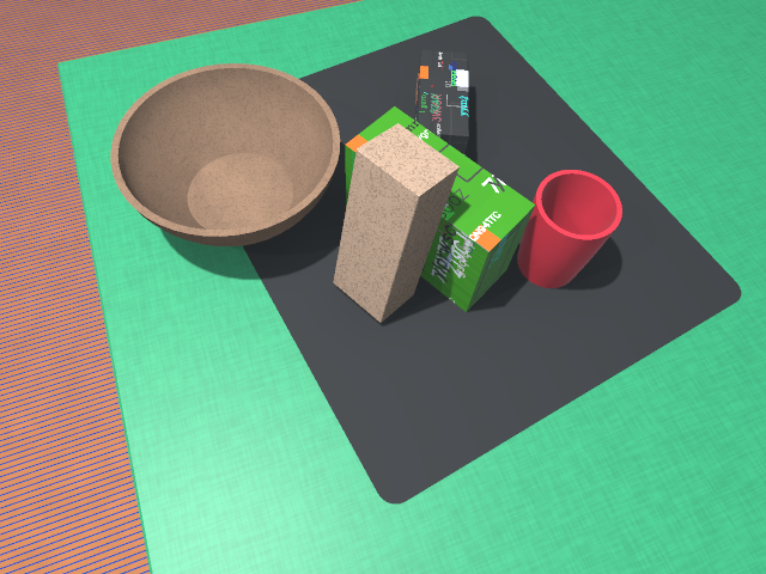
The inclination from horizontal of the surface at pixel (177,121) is 61 deg.
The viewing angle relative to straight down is 29 deg.
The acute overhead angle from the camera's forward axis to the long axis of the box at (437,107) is 1 deg.
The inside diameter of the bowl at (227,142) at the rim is 15 centimetres.
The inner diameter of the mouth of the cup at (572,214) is 5 centimetres.
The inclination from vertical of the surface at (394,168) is 81 deg.
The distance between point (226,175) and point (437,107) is 17 centimetres.
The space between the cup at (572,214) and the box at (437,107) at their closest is 8 centimetres.
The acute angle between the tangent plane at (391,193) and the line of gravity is 11 deg.
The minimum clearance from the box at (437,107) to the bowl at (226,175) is 6 centimetres.
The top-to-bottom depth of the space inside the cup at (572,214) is 7 centimetres.
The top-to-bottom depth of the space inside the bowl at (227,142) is 6 centimetres.
